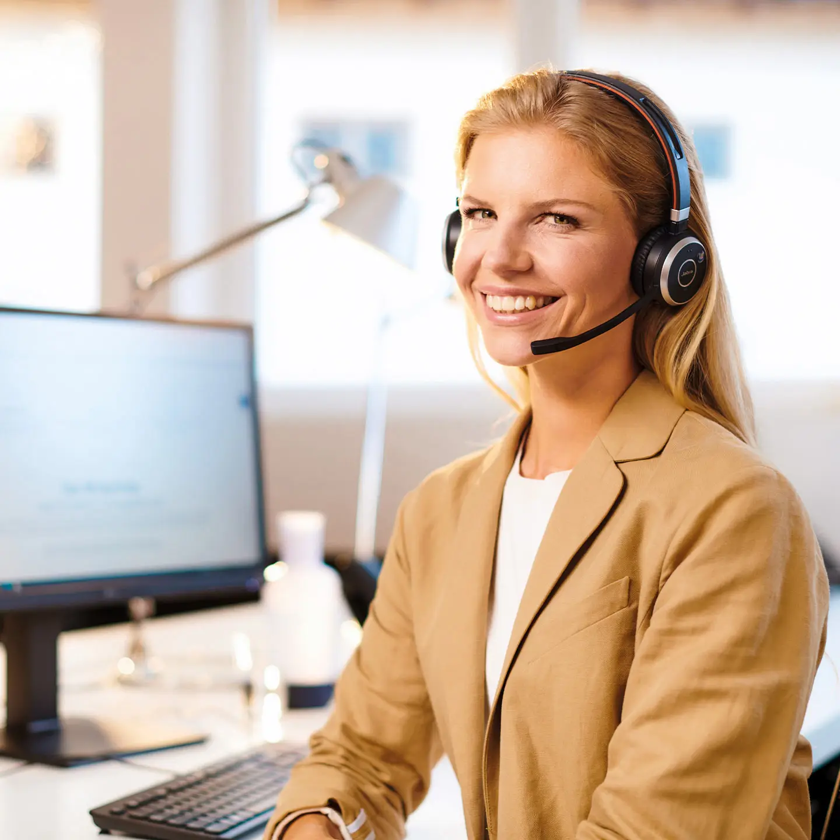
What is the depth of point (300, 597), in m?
1.455
